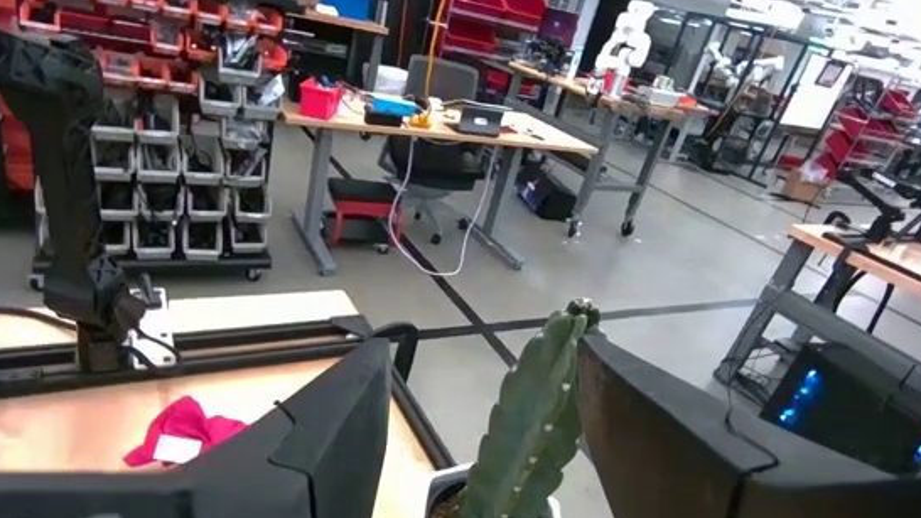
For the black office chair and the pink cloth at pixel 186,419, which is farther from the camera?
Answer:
black office chair
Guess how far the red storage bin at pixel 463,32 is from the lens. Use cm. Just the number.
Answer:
512.2
